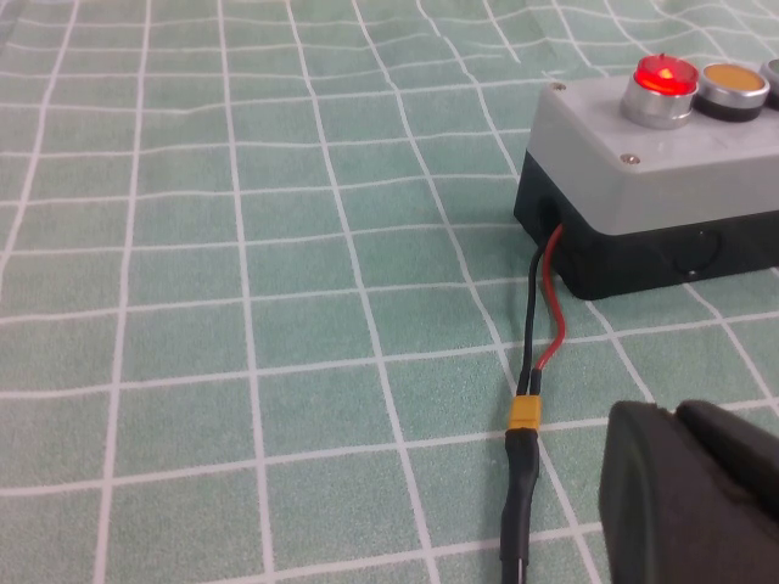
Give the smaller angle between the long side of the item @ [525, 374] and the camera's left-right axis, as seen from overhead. Approx. 77 degrees
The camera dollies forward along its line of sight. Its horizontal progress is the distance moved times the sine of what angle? Approx. 47 degrees
